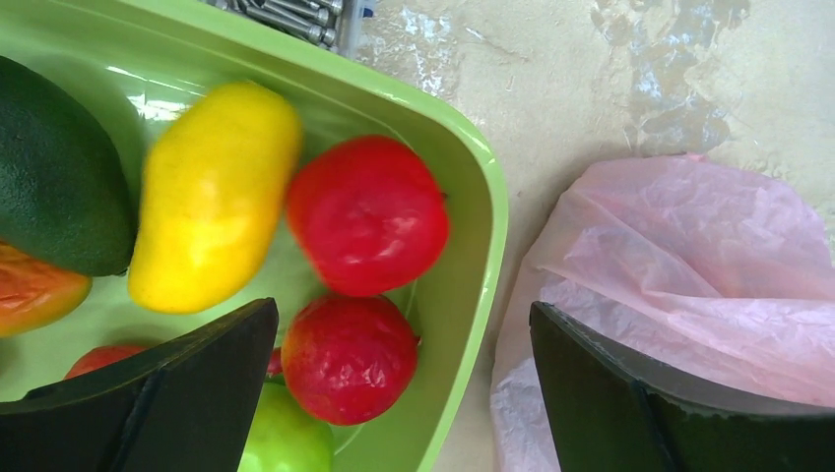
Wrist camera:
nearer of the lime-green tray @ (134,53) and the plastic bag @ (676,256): lime-green tray
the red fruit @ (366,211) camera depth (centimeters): 17.6
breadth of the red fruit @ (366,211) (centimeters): 6.5
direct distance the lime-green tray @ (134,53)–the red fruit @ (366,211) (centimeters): 13.3
